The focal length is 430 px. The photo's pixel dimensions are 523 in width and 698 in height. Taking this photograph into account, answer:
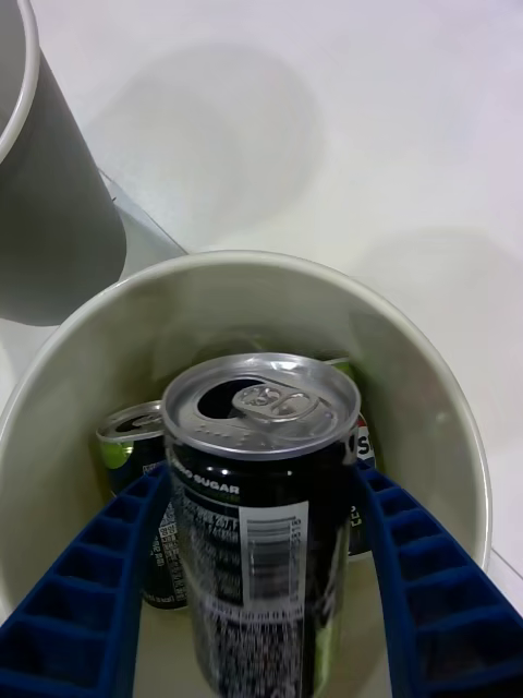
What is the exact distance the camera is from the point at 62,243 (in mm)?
300

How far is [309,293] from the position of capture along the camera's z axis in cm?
21.0

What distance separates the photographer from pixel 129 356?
9.44 inches

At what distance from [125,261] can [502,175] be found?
0.399 m

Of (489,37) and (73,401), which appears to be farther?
(489,37)

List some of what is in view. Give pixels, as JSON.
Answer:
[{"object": "can", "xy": [262, 490]}]

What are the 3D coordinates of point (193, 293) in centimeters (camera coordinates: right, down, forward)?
(-3.2, -2.9, 21.7)

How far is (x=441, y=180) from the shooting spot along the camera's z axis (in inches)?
17.36

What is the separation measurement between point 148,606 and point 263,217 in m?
0.347

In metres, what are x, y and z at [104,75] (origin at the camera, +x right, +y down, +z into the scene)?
(-0.168, -0.303, 0.464)

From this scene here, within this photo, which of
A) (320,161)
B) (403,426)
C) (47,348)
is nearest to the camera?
(47,348)

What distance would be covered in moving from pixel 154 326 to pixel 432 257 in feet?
1.023

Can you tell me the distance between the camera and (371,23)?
1.556 feet

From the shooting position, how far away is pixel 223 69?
464 mm

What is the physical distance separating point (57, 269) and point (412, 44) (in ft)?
1.489

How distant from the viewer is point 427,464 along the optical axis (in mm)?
214

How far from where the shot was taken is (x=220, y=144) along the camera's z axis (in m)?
0.448

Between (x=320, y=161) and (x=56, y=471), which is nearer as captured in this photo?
(x=56, y=471)
